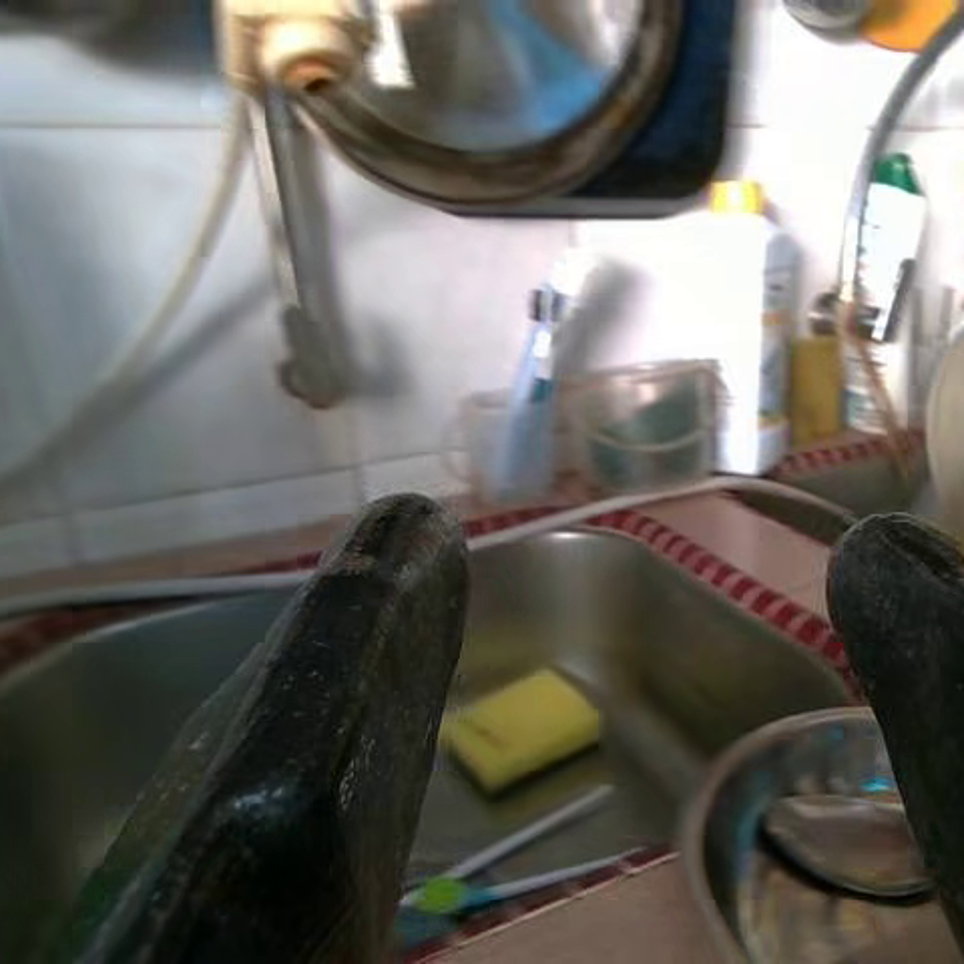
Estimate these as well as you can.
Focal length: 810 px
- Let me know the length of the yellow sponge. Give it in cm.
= 9.6
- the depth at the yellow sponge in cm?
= 55.9
